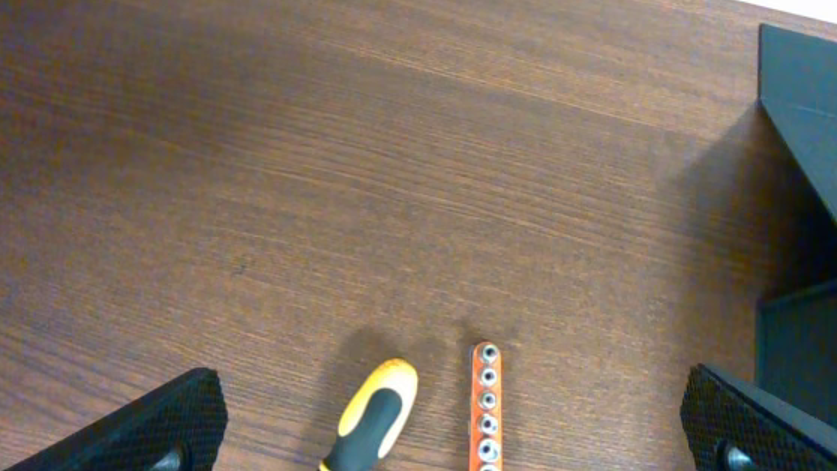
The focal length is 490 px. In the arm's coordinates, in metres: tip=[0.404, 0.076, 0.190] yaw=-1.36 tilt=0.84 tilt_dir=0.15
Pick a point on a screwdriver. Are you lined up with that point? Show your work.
Screwdriver: pixel (381, 404)
Spot straight below the gripper: (429, 406)
Error right in the picture: about -0.025 m
Error up in the picture: about 0.000 m
Picture right, in the arm's axes = (cos(yaw), sin(yaw)) = (cos(-1.36), sin(-1.36)) = (0.209, -0.978)
Picture up, in the arm's axes = (-sin(yaw), cos(yaw)) = (0.978, 0.209)
Move = error right * picture right + error up * picture up = -0.025 * (0.209, -0.978) + 0.000 * (0.978, 0.209) = (-0.005, 0.024) m
New position = tip + move = (0.404, 0.076) + (-0.005, 0.024) = (0.399, 0.100) m
Distance to move = sqrt((-0.005)^2 + 0.024^2) = 0.025 m
Lined up (within 0.02 m)? 0.025 >= 0.02, so no
